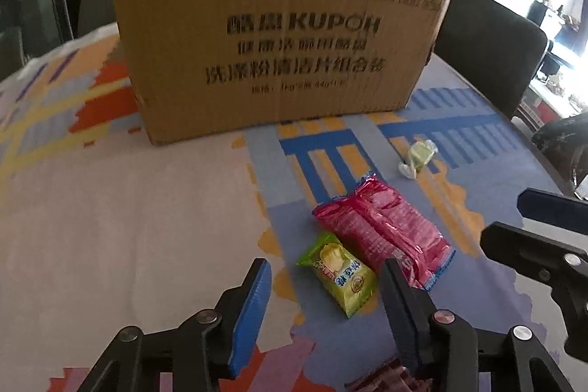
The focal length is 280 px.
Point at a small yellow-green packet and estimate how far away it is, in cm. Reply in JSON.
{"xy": [351, 283], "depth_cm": 13.5}
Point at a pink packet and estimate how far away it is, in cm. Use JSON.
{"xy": [373, 221], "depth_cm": 15.2}
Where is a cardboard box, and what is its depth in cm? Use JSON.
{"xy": [239, 28], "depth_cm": 13.6}
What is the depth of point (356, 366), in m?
0.119
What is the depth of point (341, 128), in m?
0.223
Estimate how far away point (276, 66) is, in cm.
16.8
